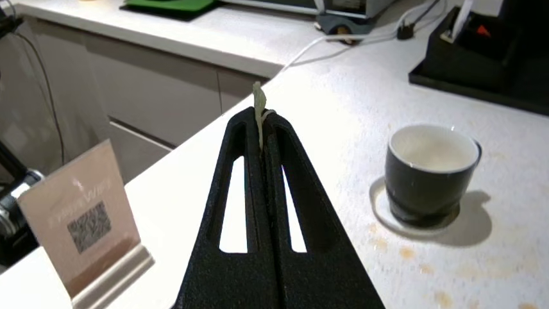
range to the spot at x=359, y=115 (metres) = 0.704
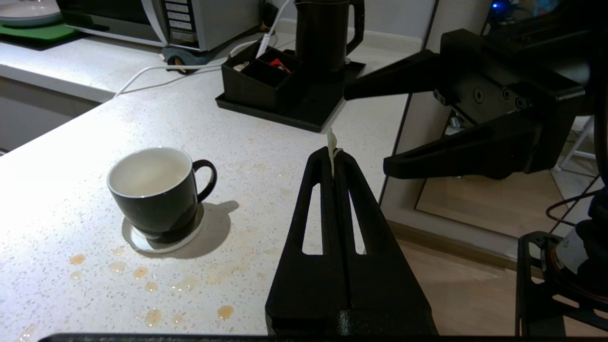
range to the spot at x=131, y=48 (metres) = 0.882
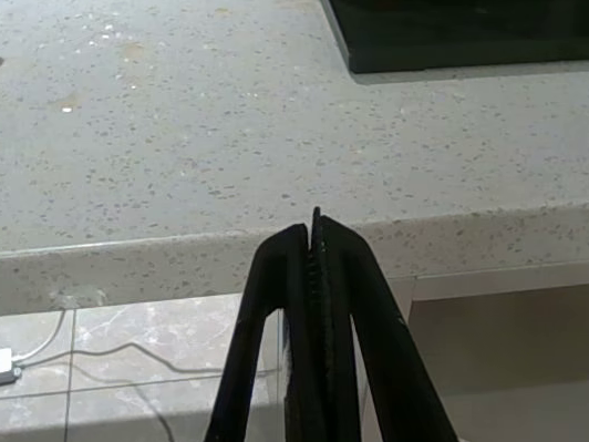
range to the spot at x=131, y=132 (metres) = 0.395
